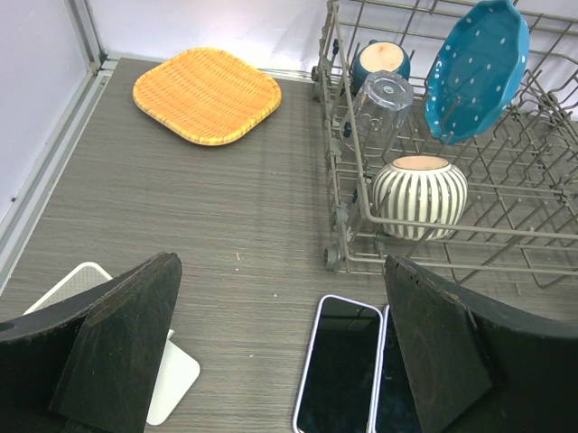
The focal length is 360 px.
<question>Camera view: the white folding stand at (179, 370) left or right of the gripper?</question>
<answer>Left.</answer>
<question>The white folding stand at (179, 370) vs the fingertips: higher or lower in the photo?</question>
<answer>Lower.</answer>
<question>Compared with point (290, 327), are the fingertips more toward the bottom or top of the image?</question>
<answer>Top.</answer>
